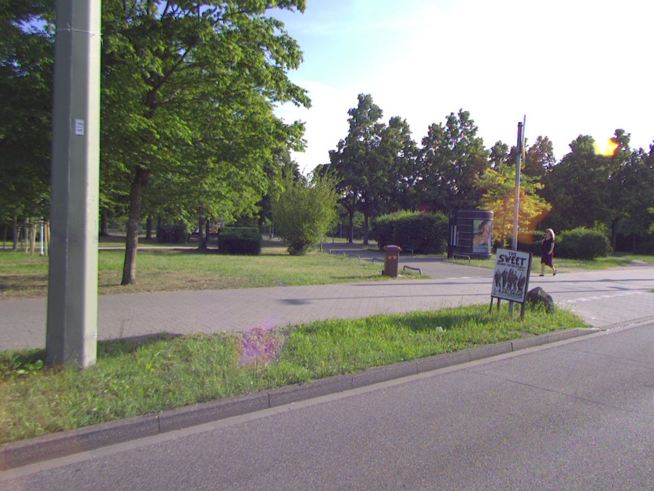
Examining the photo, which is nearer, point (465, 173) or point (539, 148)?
point (465, 173)

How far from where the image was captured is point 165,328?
22.3 feet

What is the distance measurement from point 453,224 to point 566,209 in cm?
3033

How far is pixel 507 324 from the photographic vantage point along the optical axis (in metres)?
8.11

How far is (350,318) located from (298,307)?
1.48 metres

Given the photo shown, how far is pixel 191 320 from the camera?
7.43 metres

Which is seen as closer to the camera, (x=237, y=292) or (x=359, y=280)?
(x=237, y=292)

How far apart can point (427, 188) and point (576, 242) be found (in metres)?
15.9

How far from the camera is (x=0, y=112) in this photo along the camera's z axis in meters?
8.30

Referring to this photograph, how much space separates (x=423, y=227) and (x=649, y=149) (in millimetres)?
36488

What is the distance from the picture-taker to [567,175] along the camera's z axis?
5287 centimetres

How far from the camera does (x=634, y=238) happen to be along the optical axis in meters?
65.0

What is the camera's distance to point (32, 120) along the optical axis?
17.2 meters

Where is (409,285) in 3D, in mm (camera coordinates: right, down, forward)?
(2091, 975, 12844)

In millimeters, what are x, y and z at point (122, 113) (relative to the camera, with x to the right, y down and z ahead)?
(-3508, -2184, 8949)

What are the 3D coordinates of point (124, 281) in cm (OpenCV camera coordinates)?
(-441, 75, 1136)

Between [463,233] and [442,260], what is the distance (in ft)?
10.8

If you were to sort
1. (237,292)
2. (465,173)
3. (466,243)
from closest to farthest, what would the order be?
1. (237,292)
2. (466,243)
3. (465,173)

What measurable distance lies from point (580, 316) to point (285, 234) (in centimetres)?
2093

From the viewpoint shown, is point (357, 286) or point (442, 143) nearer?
point (357, 286)

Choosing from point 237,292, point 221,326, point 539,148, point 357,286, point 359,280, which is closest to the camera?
point 221,326

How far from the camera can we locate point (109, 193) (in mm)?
14115

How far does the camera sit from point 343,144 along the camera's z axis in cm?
4842
